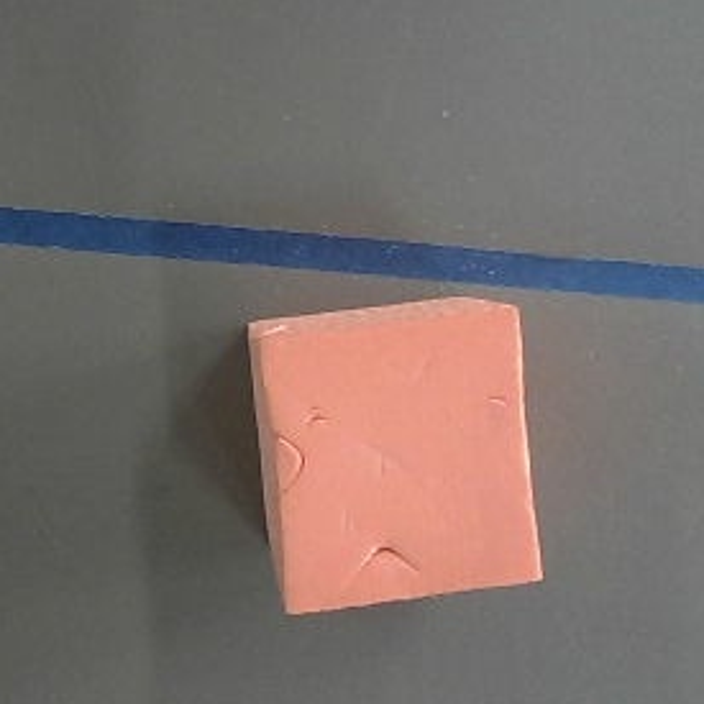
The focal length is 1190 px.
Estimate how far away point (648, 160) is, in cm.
32.8
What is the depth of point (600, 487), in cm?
32.6
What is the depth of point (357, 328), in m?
0.262
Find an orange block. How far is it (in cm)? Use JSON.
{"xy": [387, 405], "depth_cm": 26.2}
